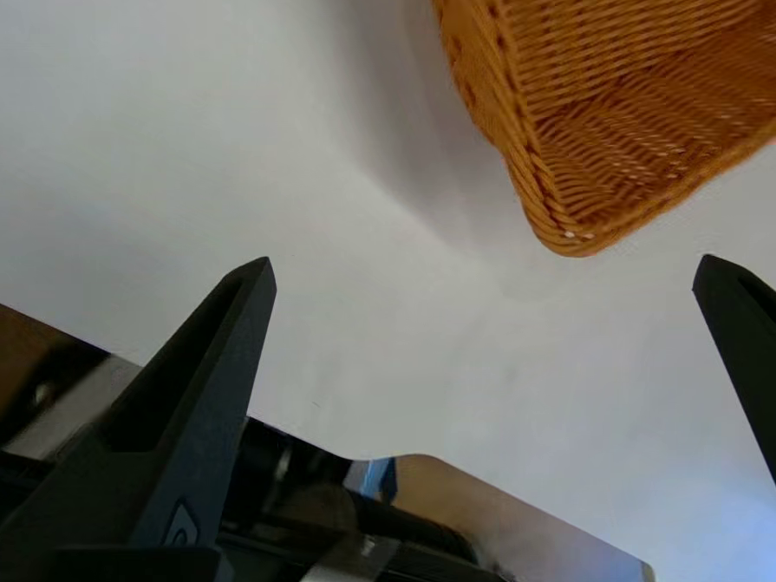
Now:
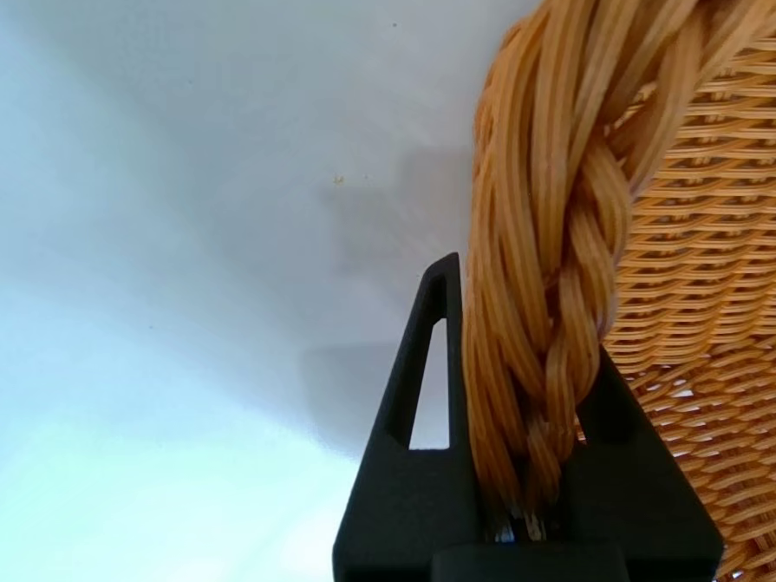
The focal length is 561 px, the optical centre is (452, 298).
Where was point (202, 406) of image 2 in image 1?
[337, 168]
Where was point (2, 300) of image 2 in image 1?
[233, 66]
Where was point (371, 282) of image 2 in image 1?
[433, 68]
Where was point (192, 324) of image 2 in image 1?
[333, 95]
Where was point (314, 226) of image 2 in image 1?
[399, 22]
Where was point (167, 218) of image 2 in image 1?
[323, 10]
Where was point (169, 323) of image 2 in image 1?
[321, 92]
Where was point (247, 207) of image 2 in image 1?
[364, 6]
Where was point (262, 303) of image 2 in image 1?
[372, 80]
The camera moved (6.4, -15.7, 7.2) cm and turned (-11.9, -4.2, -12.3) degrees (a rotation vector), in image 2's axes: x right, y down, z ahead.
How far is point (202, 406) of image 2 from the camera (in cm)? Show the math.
Match in image 1: (337, 168)
Lens distortion: small
Corrected for the turn = (337, 168) rotated by (11.9, 4.2, 12.3) degrees = (417, 21)
Shift in y = 21 - 406 = -385 px
Pixels from centre = 21 - 298 = -277 px
Depth = (focal length · move down - pixels from centre · move ahead) / shift = (561 · (-15.7) - (-277) · 7.2) / (-385) = (-8807.7 - (-1994.4)) / (-385) = -6813.3 / (-385) = 17.7 cm
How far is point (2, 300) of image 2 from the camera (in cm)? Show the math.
Match in image 1: (233, 66)
Lens distortion: small
Corrected for the turn = (233, 66) rotated by (11.9, 4.2, 12.3) degrees = (327, -121)
Shift in y = -121 - 300 = -421 px
Pixels from centre = -121 - 298 = -419 px
Depth = (focal length · move down - pixels from centre · move ahead) / shift = (561 · (-15.7) - (-419) · 7.2) / (-421) = (-8807.7 - (-3016.8)) / (-421) = -5790.9 / (-421) = 13.8 cm
